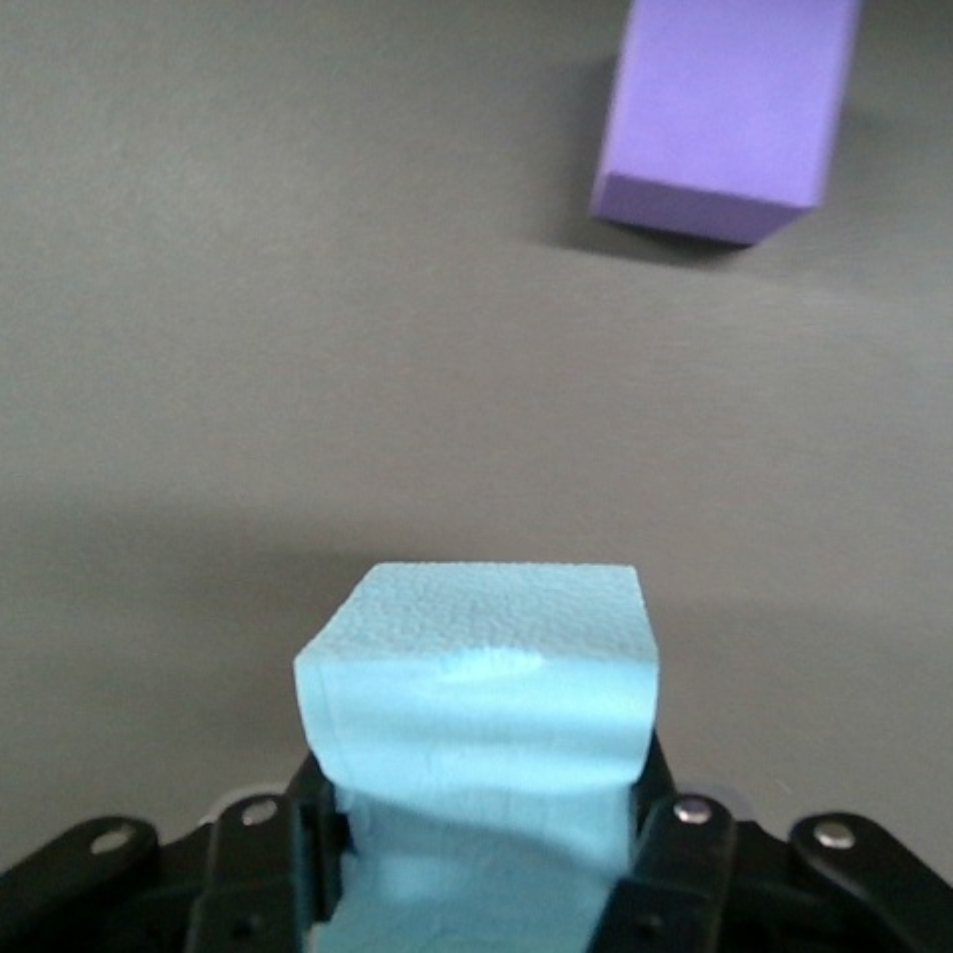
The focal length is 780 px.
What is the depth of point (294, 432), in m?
0.289
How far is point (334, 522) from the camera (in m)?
0.292
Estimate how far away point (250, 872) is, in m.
0.101
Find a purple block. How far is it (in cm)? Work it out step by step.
Location: (728, 84)
Edge pixels: (616, 86), (834, 129)
Size in the image = √((834 − 616)² + (129 − 86)²) = 222 px
Physical size ≈ 6.4 cm
Distance from the camera = focal length × physical size ÷ size in the image = 780 × 6.4 ÷ 222 = 22.5 cm
